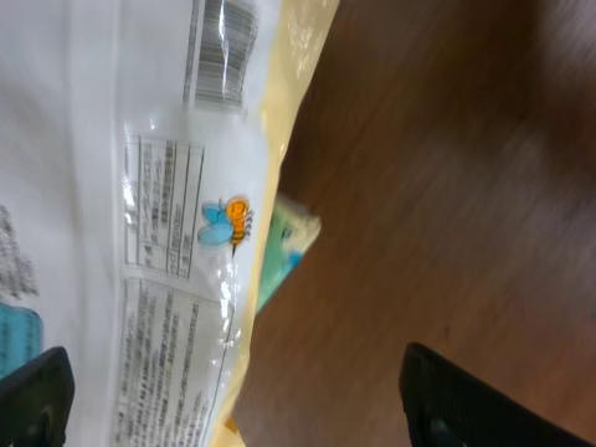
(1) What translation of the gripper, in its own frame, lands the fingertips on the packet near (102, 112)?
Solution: 1.3 inches left, 2.1 inches up, 1.2 inches forward
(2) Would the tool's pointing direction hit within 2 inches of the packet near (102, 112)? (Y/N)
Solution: N
